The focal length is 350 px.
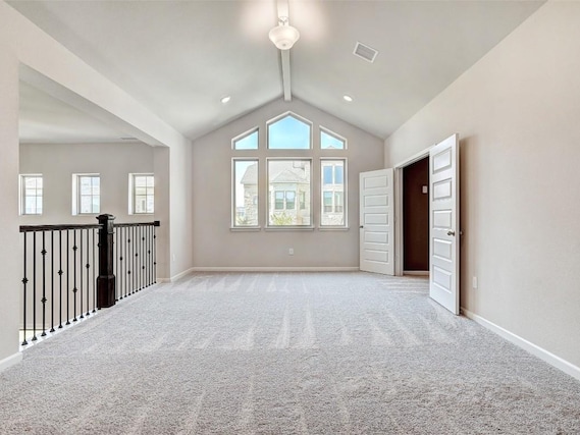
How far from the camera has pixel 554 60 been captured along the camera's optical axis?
7.94 feet

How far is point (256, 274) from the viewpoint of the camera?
6342 mm

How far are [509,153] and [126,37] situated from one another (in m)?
3.54

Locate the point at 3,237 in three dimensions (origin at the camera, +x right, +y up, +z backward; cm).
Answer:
(-194, -14, -239)

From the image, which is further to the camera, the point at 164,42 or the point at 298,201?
the point at 298,201

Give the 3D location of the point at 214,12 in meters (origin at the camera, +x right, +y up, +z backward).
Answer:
(-0.73, 1.98, -3.40)

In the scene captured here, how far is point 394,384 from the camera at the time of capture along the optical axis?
6.99ft

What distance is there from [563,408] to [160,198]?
207 inches

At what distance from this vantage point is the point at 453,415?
5.89ft

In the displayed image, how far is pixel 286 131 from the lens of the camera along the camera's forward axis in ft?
22.5

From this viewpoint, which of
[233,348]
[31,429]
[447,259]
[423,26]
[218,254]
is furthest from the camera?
[218,254]

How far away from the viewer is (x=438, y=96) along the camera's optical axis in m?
4.31

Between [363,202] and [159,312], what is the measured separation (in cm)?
414

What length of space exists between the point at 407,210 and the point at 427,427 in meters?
5.16

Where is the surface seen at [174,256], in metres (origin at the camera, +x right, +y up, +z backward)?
(-1.90, -0.64, -5.82)

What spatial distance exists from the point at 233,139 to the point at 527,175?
16.9 feet

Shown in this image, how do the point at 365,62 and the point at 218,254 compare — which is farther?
the point at 218,254

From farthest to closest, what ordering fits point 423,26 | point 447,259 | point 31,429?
point 447,259
point 423,26
point 31,429

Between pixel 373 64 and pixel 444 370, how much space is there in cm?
345

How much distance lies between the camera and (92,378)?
2.24 m

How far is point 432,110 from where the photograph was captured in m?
4.52

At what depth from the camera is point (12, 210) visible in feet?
8.13

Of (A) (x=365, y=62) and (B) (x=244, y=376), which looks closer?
(B) (x=244, y=376)
